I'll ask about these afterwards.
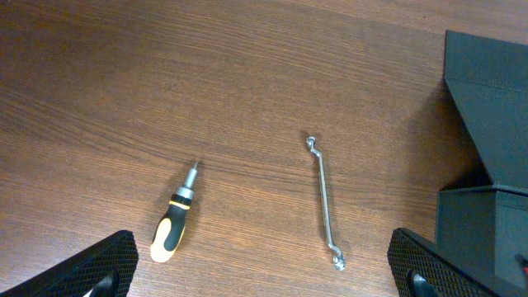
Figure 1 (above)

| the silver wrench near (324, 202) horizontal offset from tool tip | right 2.9 inches |
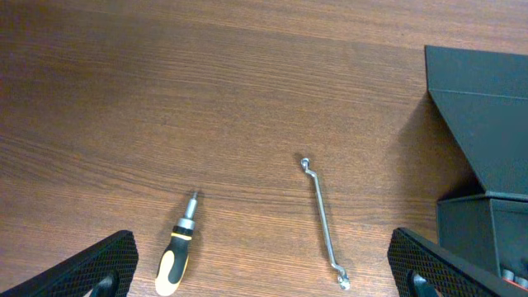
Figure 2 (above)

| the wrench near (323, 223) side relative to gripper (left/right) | right |
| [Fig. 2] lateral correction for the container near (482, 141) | right |
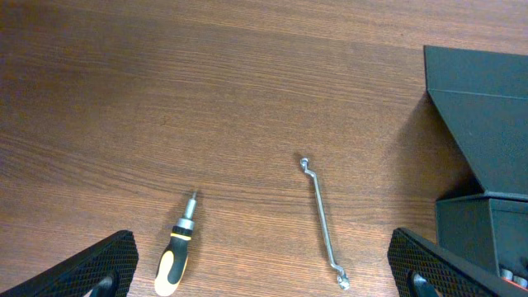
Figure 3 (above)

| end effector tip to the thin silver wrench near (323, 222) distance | 10.2 inches |
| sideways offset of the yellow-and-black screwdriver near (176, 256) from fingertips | left 3.9 inches |
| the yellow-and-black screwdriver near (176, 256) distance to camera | 11.9 inches |
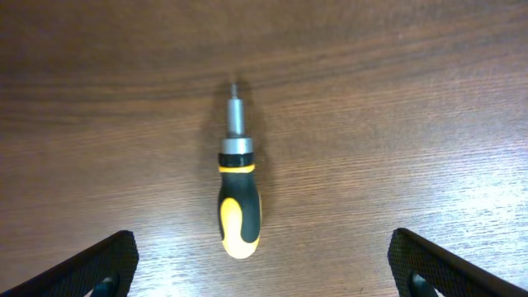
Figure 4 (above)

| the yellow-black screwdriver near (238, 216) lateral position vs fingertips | left 0.6 inches |
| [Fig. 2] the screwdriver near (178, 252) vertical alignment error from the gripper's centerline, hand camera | down 6.6 inches |
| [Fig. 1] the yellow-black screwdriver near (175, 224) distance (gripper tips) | 9.2 inches |
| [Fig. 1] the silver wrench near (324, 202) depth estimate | 13.0 inches |
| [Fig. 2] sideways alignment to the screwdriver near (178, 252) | left 3.9 inches |
